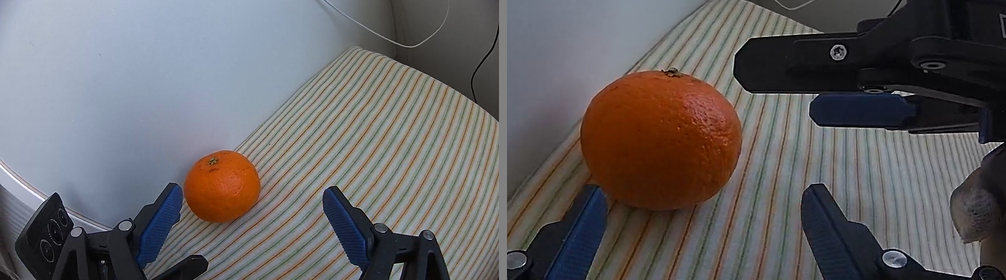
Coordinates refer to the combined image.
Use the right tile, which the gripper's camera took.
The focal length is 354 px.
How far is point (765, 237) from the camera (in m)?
0.158
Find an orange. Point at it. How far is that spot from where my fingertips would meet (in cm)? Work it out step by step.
Where the fingertips would meet: at (703, 190), depth ≈ 13.1 cm
Orange: at (661, 140), depth ≈ 13.1 cm
Forward = object depth - fingertip depth = 13.1 - 13.1 = 0.0 cm
Right of the fingertips ≈ -1.6 cm
Down from the fingertips ≈ -1.9 cm
Total distance = √(forward² + right² + down²) = √(0.0² + (-1.6)² + (-1.9)²) = 2.5 cm
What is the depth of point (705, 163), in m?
0.138
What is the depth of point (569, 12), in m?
0.140
